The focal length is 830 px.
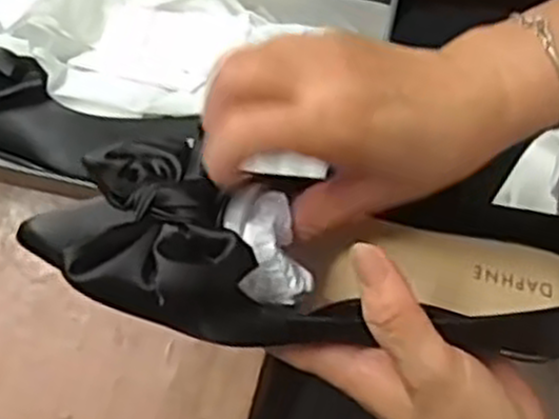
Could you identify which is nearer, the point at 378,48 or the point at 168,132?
the point at 378,48

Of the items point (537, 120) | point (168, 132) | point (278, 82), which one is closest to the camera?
point (278, 82)

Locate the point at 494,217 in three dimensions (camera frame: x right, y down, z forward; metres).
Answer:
(0.101, 0.004, 0.390)

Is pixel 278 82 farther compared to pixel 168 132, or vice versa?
pixel 168 132

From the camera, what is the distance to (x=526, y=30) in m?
0.365

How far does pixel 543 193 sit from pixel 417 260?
0.423 feet

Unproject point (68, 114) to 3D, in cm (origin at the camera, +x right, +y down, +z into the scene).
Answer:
(-12.5, -5.7, 49.8)

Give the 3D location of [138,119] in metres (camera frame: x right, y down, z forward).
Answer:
(-0.083, -0.053, 0.494)

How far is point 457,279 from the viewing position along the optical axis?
392mm

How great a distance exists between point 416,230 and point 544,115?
0.083 m

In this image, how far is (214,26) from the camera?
515mm

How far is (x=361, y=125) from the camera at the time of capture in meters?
0.326

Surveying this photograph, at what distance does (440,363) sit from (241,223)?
9.9 centimetres

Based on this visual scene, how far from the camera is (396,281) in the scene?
0.335 metres

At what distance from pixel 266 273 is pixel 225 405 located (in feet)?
0.729

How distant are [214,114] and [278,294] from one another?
0.262ft

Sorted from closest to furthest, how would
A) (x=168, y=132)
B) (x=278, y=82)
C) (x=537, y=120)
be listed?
(x=278, y=82)
(x=537, y=120)
(x=168, y=132)

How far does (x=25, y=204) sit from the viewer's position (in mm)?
570

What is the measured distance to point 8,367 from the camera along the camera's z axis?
55.5 cm

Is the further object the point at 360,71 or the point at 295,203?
the point at 295,203

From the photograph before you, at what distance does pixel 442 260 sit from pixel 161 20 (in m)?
0.258

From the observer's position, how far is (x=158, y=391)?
0.555 meters

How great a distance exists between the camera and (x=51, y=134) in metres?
0.496
